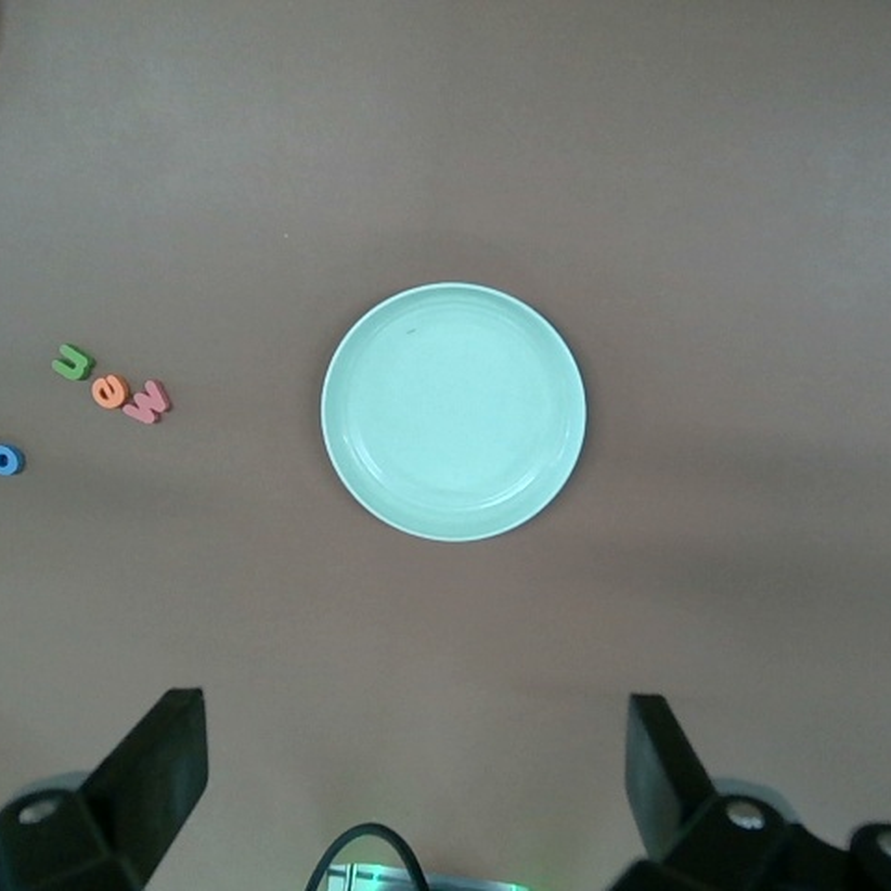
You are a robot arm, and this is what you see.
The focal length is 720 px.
Prompt: Work out where to send the fingers, relative to themselves, to reach the round pale green plastic plate at (451, 398). Round it.
Response: right 0 centimeters, then up 5 centimeters, then forward 40 centimeters

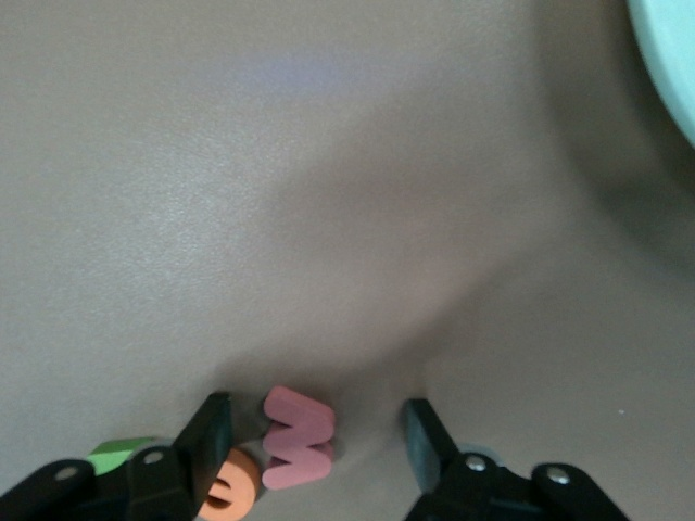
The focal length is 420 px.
Prompt: Work out where to send the fingers, relative to themselves, to reach the round pale green plastic plate at (662, 22). Round it.
Response: right 9 centimeters, then up 12 centimeters, then back 5 centimeters

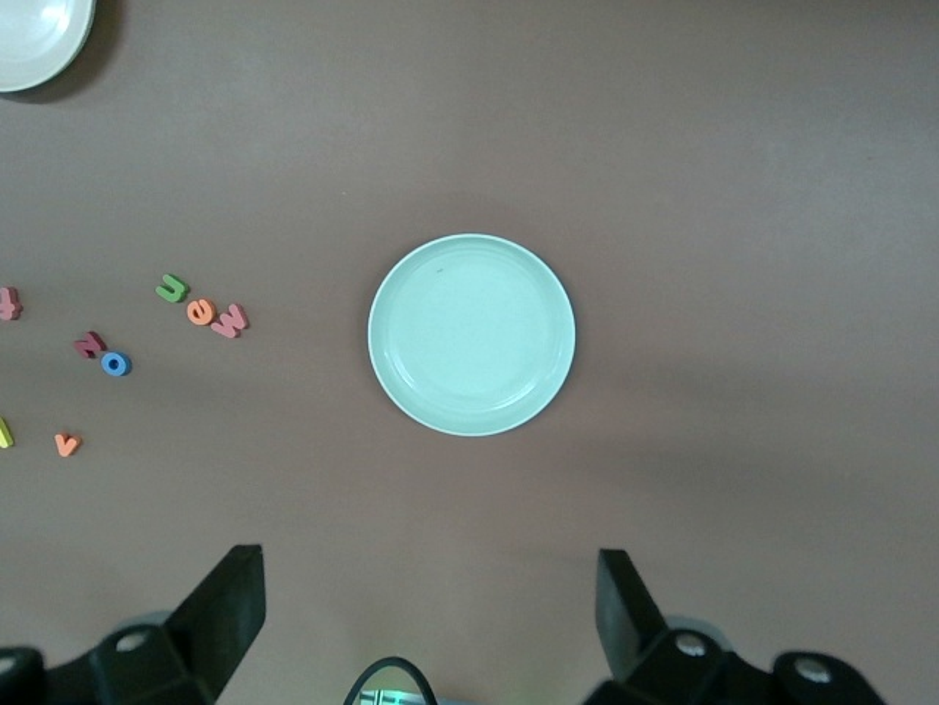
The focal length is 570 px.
Prompt: Work out where to send the fingers, relative to themselves, to reach the round pale green plastic plate at (471, 322). Round it.
Response: right 1 centimeter, then up 5 centimeters, then forward 41 centimeters

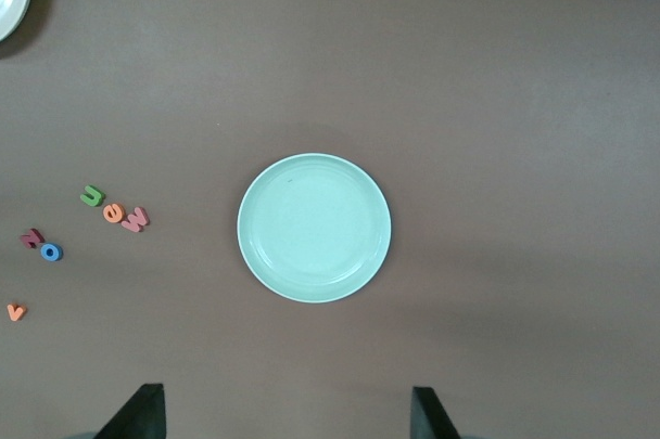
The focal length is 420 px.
Prompt: Work out where to send the fingers, relative to themselves, to reach the round pale green plastic plate at (313, 219). Round it.
Response: right 1 centimeter, then up 5 centimeters, then forward 41 centimeters

